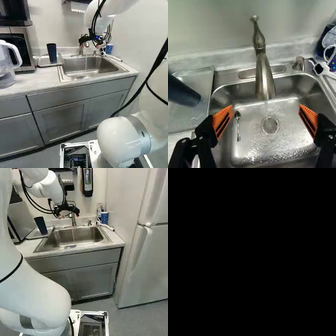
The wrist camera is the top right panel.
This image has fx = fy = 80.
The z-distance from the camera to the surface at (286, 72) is 43.7 cm.
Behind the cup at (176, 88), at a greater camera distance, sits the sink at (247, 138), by 16.3 cm.
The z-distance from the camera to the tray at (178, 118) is 39.2 cm.
